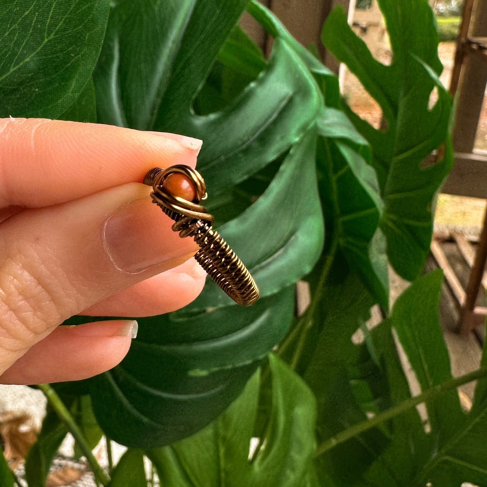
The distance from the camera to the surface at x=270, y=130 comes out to 20 centimeters.
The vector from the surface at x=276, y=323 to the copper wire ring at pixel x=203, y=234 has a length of 7 centimeters.
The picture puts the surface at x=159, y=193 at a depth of 13 centimeters.
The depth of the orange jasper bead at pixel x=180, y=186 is 13 centimeters.
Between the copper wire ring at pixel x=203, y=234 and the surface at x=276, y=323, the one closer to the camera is the copper wire ring at pixel x=203, y=234.
